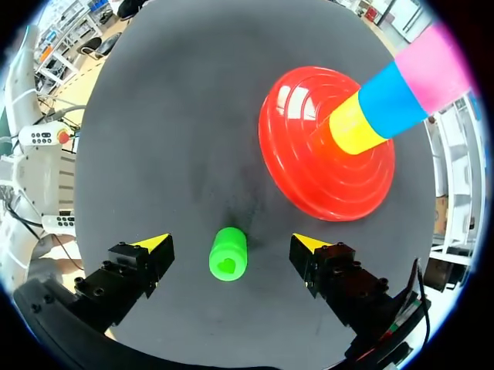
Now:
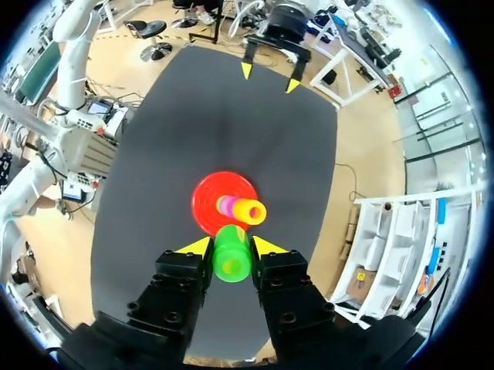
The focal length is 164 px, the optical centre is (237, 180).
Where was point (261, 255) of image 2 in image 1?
on the gripper
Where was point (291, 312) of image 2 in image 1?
on the gripper
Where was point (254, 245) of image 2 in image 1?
on the gripper
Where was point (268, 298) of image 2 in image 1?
on the gripper
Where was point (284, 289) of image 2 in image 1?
on the gripper
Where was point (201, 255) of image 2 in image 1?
on the gripper
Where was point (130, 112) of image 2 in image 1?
hidden
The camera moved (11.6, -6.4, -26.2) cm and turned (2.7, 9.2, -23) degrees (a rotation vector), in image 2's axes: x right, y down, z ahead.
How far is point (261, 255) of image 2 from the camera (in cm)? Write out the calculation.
In image 1: it moves with the camera, so can't triangulate
Depth ≈ 8.8 cm
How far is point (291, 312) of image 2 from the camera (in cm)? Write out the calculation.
In image 1: it moves with the camera, so can't triangulate
Depth ≈ 4.8 cm
